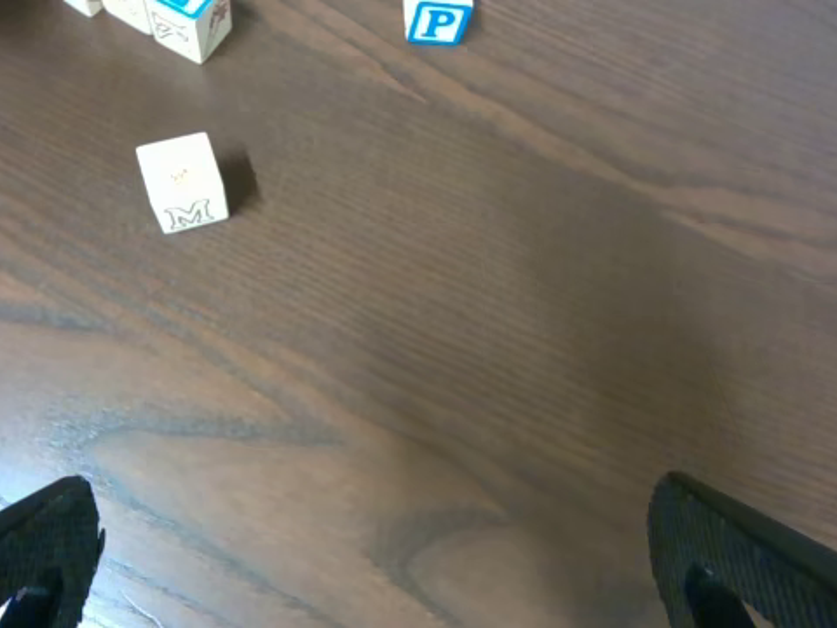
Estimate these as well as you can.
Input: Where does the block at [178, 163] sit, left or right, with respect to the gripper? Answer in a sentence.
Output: To line up with the block at [178, 163], the gripper must shift left.
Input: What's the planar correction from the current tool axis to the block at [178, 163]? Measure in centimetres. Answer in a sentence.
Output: The alignment correction needed for the block at [178, 163] in the gripper's own frame is 8.0 centimetres to the left and 2.9 centimetres up.
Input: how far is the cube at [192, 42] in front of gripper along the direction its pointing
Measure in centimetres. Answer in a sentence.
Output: Along the gripper's pointing direction, the cube at [192, 42] lies ahead of the fingertips by 23.2 centimetres.
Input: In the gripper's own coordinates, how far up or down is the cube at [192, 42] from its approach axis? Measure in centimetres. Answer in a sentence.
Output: The TCP, moving up or down in the end effector's frame to center on the cube at [192, 42], needs to go 7.7 centimetres up.
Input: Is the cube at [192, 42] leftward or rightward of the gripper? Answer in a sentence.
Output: With the gripper as reference, the cube at [192, 42] sits to the left.
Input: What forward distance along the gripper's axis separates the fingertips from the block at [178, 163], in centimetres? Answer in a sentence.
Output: In the gripper's forward direction, the gap from the tips to the block at [178, 163] measures 17.1 centimetres.
